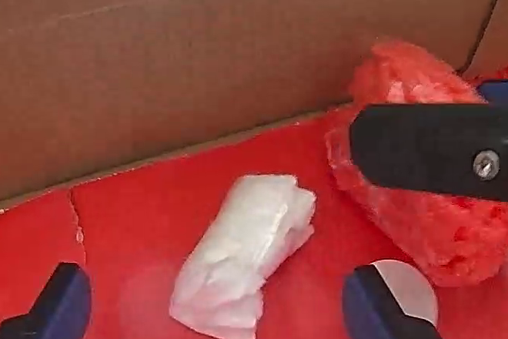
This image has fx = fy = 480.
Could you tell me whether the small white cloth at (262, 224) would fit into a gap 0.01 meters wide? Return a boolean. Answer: False
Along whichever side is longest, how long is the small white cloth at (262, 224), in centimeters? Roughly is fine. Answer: 6
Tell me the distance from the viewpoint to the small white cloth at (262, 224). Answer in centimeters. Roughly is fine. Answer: 15
